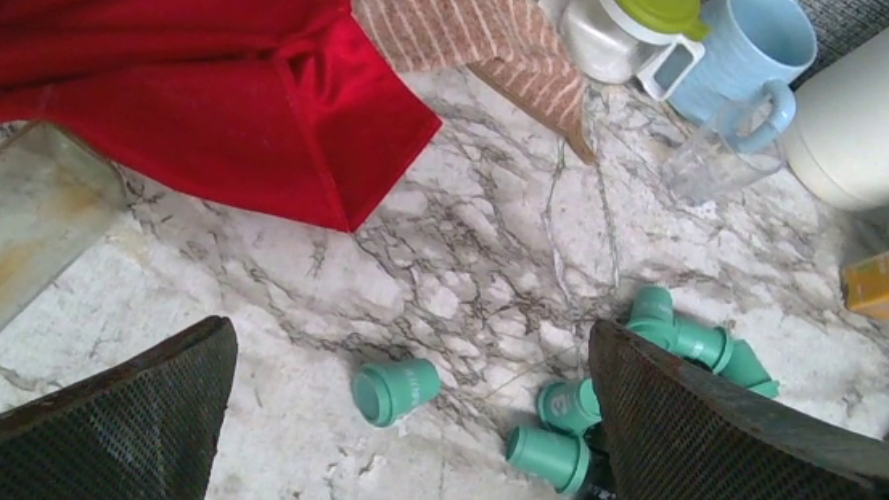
Operator: Are you pointing at the brown cloth near column 433, row 2 closely enough that the miss is under 4 centimeters?
Robot: no
Operator: how far left or right do the fingers have to go to be in line with the red cloth near column 97, row 2
In cm, please. No need to be exact.
Robot: left by 19 centimeters
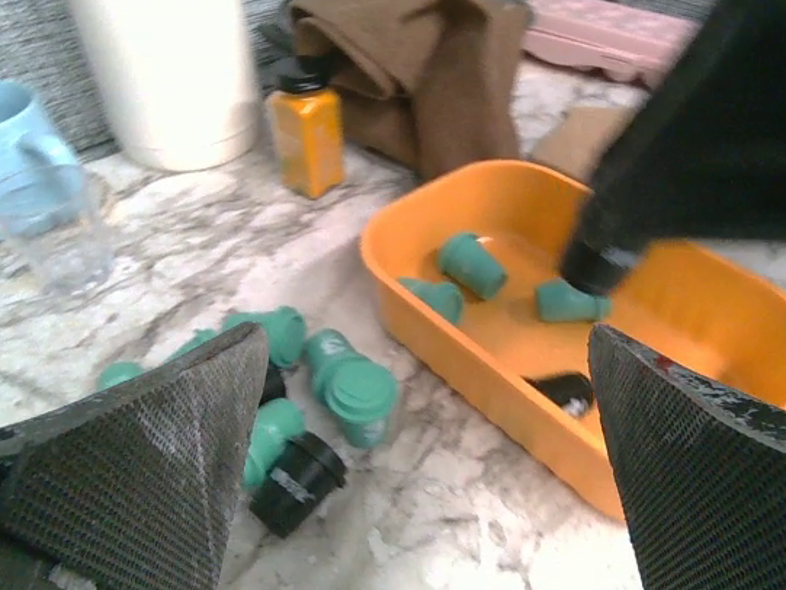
Operator: how far left or right do the fingers have to go to be in line with the shallow orange plastic storage basket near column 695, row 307
In cm, please. No need to be exact.
Robot: right by 17 centimeters
